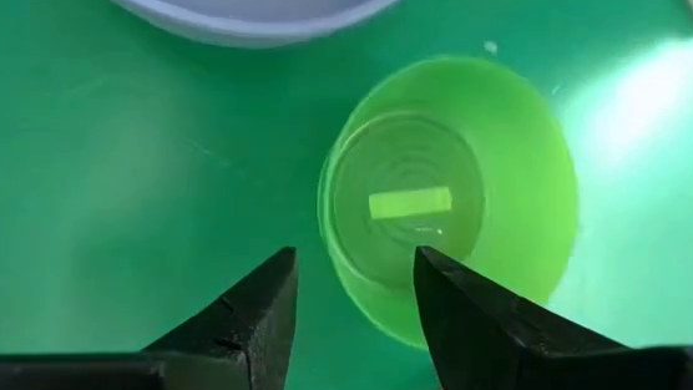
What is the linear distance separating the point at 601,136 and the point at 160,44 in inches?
9.19

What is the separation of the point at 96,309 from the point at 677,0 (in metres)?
0.35

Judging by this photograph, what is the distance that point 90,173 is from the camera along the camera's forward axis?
14.9 cm

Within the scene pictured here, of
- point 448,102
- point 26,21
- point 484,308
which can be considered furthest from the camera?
point 448,102

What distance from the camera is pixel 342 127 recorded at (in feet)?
0.60

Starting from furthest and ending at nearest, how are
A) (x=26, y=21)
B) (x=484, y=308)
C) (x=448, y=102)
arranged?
(x=448, y=102)
(x=26, y=21)
(x=484, y=308)

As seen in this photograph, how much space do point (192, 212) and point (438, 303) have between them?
4.31 inches

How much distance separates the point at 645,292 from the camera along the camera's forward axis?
0.827ft

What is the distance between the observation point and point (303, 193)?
17.8 cm

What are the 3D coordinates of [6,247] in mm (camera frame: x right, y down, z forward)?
(-123, 19, 139)

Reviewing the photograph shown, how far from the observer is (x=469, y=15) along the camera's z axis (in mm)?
207

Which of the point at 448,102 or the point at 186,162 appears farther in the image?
the point at 448,102

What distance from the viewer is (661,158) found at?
0.839ft

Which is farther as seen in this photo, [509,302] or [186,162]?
[186,162]

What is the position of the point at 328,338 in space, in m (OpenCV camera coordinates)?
(-0.008, 0.065, 0.182)

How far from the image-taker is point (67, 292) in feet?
0.48

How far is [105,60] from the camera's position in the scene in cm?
15.1

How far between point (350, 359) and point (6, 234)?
14.6cm

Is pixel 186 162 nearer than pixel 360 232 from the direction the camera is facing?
Yes

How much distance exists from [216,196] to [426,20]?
0.13 metres

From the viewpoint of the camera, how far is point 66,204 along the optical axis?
146 mm

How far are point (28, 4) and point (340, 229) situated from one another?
14.6 centimetres

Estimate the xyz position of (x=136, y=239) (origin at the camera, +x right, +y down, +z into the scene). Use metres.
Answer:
(-0.082, 0.017, 0.154)
